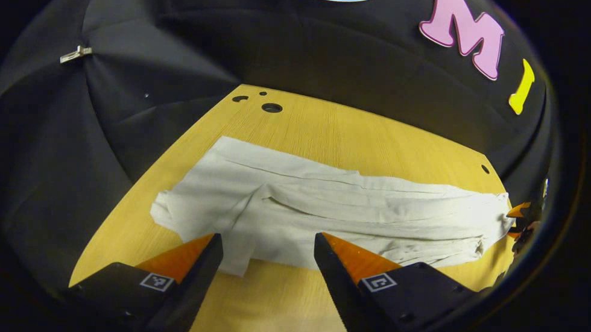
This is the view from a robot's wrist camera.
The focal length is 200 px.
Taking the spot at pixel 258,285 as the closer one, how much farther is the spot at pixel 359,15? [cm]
11.3
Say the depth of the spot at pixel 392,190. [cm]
31.4
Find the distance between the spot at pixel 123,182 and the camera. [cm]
43.1
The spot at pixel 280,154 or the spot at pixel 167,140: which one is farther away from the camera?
spot at pixel 167,140
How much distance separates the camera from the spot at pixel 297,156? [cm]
33.2
